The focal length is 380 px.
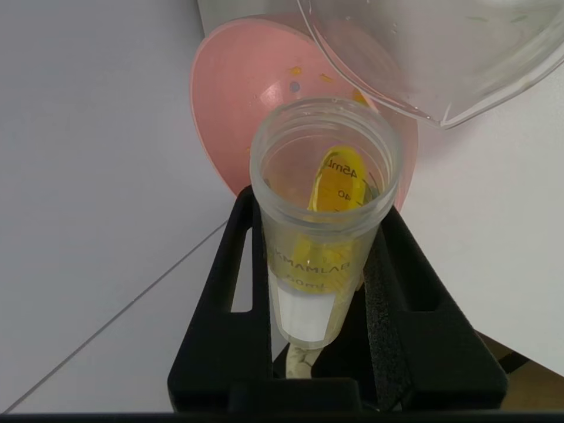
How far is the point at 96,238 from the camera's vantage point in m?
0.305

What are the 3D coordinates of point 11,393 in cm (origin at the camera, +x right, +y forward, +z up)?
(-21.7, 30.2, -14.6)

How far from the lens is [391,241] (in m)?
0.100

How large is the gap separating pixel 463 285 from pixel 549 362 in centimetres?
8.5

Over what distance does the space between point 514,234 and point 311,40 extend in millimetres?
182

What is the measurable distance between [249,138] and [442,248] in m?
0.167

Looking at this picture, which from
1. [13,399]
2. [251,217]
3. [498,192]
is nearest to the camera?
[251,217]

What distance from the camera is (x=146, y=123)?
0.979 ft

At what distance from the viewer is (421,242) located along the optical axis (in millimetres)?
299

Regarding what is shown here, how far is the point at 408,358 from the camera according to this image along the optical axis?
6.8 cm

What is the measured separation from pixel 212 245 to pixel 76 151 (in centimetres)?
19.9

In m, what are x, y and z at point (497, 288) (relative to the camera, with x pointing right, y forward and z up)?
(0.158, 0.278, -0.056)

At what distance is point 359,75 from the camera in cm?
11.9

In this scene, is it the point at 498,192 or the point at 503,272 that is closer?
the point at 498,192

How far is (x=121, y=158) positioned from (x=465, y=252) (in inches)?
10.61

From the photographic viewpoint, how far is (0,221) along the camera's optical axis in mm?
242

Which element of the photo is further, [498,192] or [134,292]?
[134,292]

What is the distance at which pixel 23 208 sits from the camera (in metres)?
0.251

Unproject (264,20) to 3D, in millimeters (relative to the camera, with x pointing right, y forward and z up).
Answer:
(-8, 166, 84)

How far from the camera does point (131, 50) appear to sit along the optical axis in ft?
0.868

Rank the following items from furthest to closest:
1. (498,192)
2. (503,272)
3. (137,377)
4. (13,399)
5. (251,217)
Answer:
(137,377), (13,399), (503,272), (498,192), (251,217)

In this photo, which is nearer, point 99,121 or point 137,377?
point 99,121

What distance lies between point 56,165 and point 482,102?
258 millimetres
